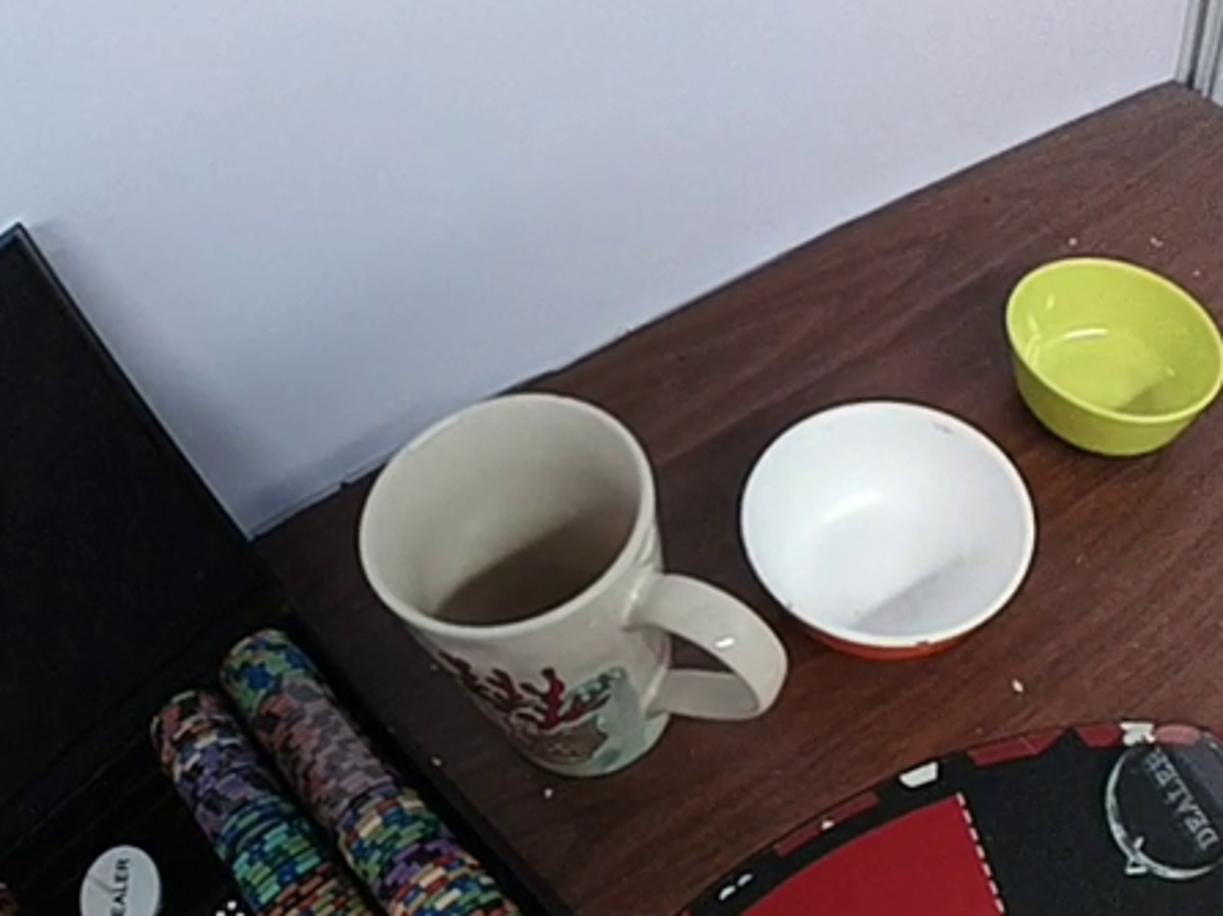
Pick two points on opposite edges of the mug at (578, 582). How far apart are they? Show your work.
True span ≈ 7.6 cm
Opposite edges: (454, 671), (658, 526)
Span in the image = √((658 − 454)² + (671 − 526)²) = 250 px
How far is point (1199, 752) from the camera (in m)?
0.305
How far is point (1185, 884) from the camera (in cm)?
28.5
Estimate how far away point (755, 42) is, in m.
0.435
